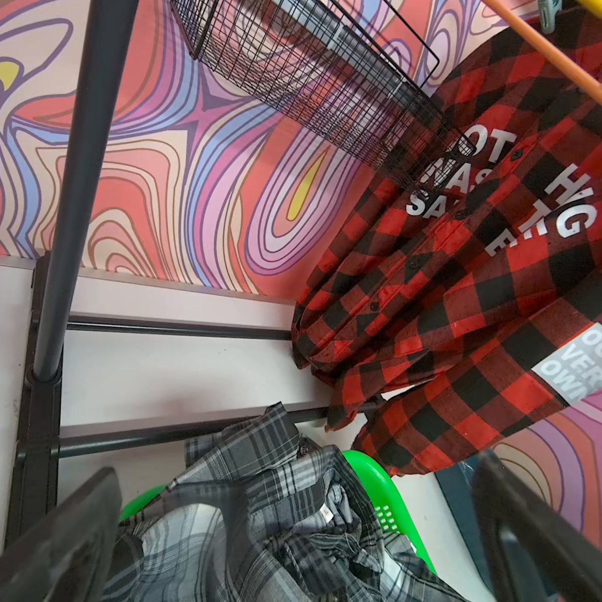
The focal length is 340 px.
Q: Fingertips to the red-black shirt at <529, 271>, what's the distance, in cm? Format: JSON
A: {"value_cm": 39.6}
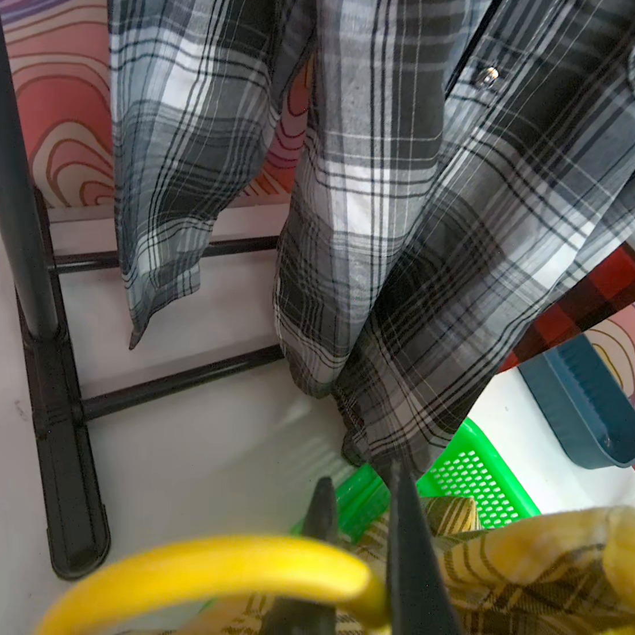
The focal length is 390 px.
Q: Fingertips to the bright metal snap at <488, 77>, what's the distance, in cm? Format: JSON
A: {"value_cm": 23.2}
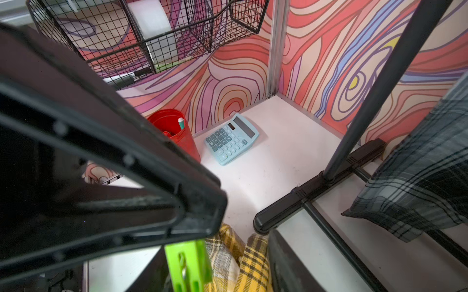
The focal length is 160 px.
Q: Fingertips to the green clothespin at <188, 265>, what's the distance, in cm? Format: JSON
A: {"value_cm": 4.2}
